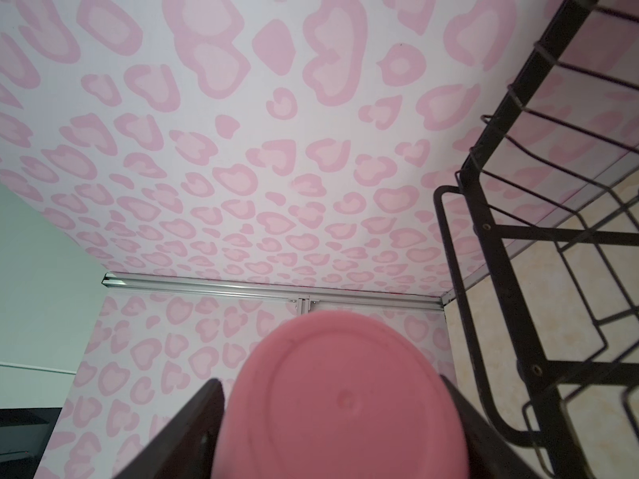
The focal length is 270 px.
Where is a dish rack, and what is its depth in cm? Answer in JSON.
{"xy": [550, 393], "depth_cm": 14.3}
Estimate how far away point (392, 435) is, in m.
0.064
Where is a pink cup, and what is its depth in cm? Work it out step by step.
Pixel: (340, 406)
Endpoints: (231, 394), (449, 394)
Size in the image = 449 - 231 = 218 px
Actual size: about 5.8 cm
Distance = focal length * actual size / size in the image = 270 * 5.8 / 218 = 7.2 cm
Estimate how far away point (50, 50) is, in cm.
29.3
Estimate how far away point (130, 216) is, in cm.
54.2
